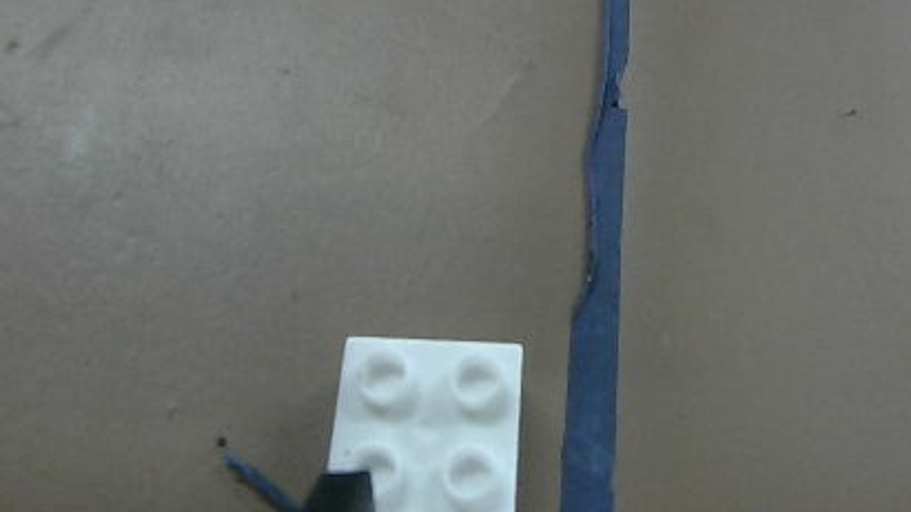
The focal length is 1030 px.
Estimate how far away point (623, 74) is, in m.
0.246
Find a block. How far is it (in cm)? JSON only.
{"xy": [428, 408], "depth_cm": 17.7}
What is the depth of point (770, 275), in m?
0.224
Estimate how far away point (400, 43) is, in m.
0.242
